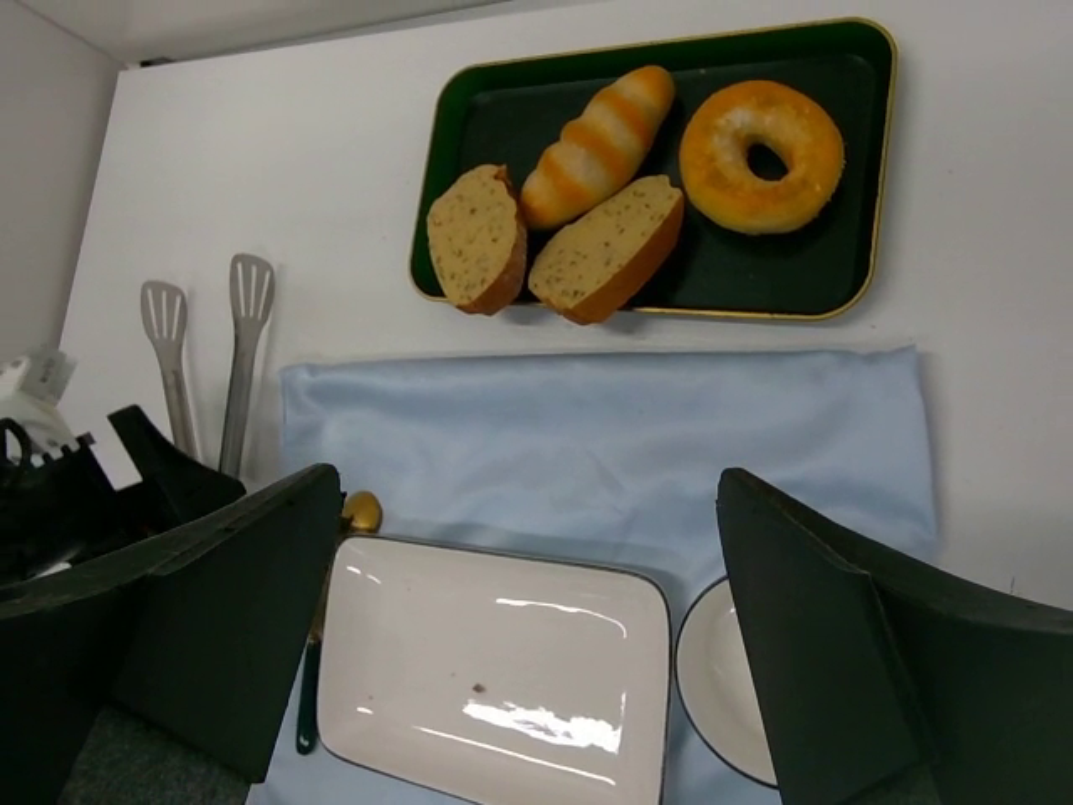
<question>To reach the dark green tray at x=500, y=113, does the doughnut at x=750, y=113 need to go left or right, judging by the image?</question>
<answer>left</answer>
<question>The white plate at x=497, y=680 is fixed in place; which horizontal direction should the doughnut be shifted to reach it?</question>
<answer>left</answer>
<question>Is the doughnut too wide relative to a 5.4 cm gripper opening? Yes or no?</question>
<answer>yes</answer>
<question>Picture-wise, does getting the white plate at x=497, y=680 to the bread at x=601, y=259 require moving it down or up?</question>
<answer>up</answer>
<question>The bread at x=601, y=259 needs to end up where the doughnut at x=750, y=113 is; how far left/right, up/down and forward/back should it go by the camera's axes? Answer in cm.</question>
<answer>8.5 cm to the right, 8.2 cm up, 1.6 cm back</answer>
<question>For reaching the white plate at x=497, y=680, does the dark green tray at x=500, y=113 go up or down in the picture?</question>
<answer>down</answer>
